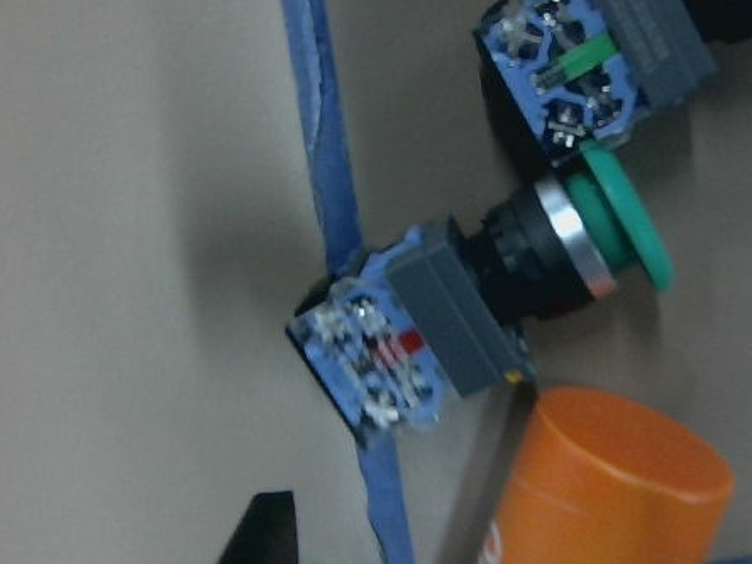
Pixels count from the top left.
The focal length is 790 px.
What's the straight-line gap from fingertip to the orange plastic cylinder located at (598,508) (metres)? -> ~0.014 m
